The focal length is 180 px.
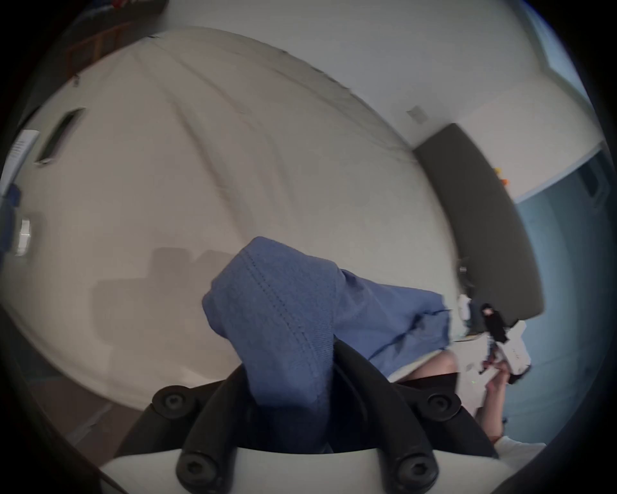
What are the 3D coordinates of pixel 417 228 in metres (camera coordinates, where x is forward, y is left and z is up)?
(0.598, -0.403, 0.072)

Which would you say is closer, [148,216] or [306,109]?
[148,216]

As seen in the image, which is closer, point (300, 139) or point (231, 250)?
point (231, 250)

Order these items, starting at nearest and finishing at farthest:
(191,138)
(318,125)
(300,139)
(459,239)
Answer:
1. (191,138)
2. (300,139)
3. (318,125)
4. (459,239)

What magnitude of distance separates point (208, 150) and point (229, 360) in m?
0.306

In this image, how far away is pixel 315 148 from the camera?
15.84 inches

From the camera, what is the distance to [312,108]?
1.626 ft

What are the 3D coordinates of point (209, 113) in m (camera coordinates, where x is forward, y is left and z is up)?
(0.263, 0.196, 0.267)

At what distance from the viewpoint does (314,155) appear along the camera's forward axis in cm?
38.9

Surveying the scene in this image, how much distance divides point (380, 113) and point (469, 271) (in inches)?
49.33

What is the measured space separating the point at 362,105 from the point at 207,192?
122.5cm

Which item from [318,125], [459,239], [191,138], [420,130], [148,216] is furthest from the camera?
[420,130]

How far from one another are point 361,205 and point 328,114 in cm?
39.9

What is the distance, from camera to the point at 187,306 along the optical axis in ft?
0.560

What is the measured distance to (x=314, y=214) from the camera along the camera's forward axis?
32.1cm

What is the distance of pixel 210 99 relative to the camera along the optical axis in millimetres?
275

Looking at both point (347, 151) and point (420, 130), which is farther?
point (420, 130)

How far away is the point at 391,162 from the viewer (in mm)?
708

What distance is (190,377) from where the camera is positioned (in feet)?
0.468

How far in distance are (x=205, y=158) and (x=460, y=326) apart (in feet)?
3.543

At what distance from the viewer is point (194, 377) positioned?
14.5cm

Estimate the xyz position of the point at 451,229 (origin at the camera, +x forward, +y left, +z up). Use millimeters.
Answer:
(943, -923, 118)

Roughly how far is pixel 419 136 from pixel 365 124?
34.65 inches
